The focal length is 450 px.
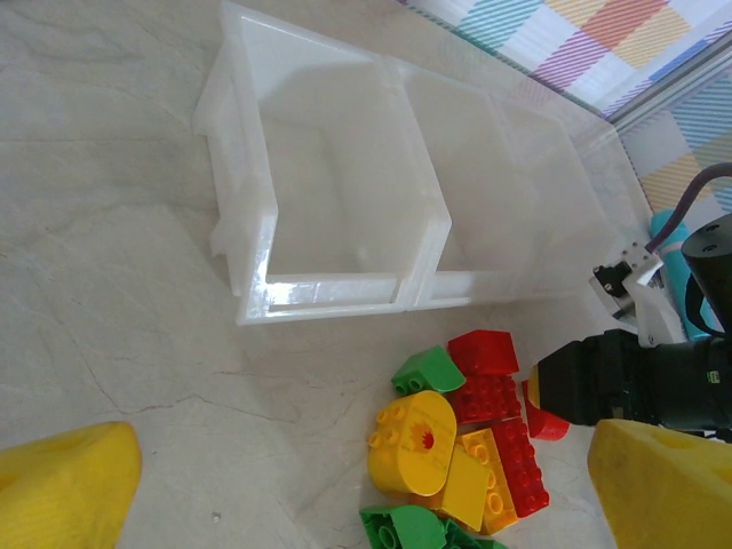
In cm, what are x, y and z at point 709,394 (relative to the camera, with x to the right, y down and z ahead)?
(20.0, 6.8, 25.4)

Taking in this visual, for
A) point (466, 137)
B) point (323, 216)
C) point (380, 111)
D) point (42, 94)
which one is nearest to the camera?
point (42, 94)

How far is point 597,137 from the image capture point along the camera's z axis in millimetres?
747

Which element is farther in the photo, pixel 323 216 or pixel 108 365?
pixel 323 216

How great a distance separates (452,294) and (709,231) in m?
0.157

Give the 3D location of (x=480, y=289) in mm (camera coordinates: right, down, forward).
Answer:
(94, 11, 348)

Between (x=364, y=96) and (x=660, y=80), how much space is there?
0.733 m

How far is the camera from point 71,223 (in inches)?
9.38

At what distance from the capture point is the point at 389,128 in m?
0.306

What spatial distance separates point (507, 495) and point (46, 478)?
31.4 cm

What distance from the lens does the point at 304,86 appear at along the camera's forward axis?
322 millimetres

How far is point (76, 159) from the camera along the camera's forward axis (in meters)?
0.253

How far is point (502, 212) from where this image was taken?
375mm

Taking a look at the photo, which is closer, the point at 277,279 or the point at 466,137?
the point at 277,279

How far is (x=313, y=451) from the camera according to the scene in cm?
26.3

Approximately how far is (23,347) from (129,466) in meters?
0.158

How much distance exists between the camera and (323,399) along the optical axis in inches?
10.96
